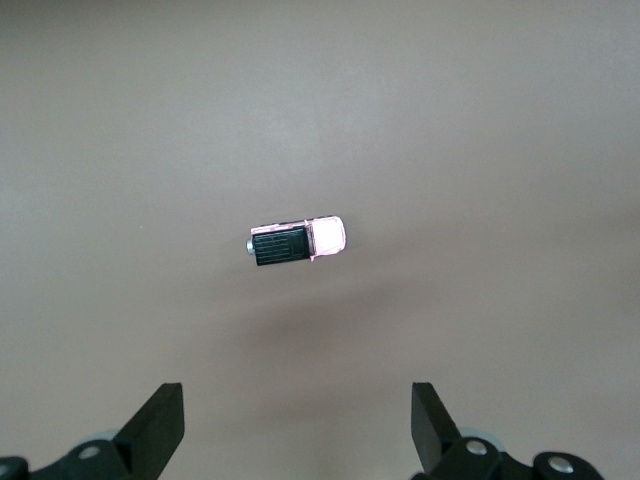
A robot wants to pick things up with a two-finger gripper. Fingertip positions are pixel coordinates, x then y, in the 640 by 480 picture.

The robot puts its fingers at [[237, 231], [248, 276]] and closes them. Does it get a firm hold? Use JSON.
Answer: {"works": false, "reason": "misses"}

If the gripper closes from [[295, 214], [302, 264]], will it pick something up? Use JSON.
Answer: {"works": true}

